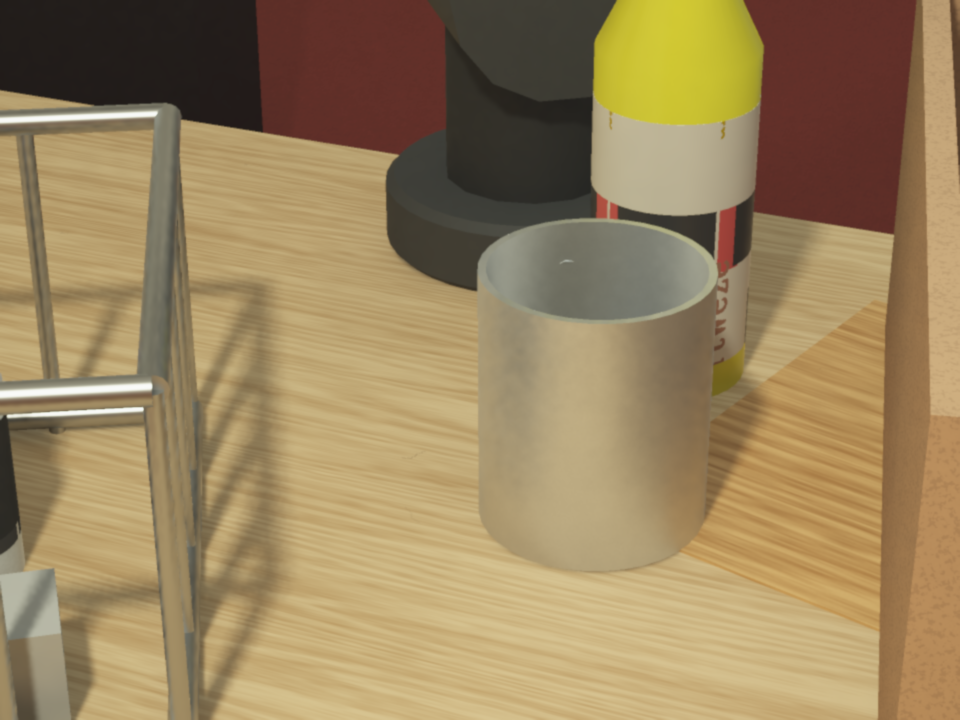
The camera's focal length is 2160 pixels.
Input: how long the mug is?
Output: 0.131 m.
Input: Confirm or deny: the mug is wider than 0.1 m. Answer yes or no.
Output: No.
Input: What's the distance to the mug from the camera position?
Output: 0.747 m.
